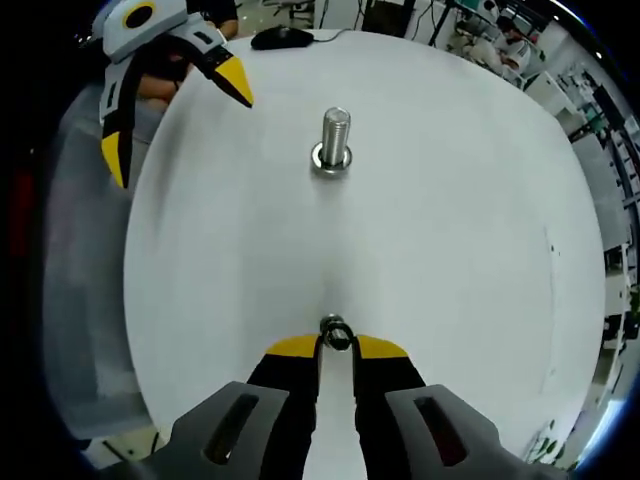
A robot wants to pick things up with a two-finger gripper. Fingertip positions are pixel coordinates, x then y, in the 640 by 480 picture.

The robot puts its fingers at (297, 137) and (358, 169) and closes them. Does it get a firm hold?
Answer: Yes

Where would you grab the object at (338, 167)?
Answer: [[307, 141], [359, 147]]

